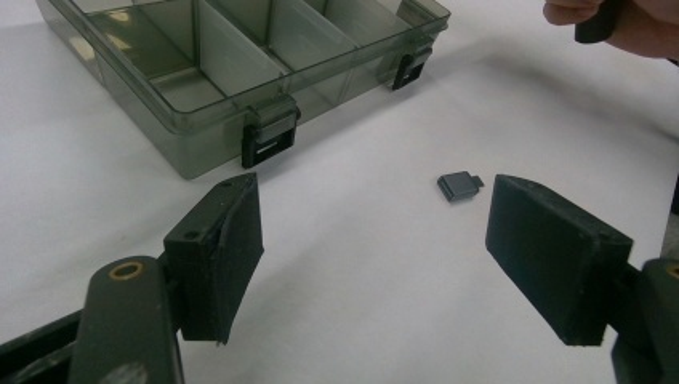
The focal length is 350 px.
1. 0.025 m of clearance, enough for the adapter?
yes
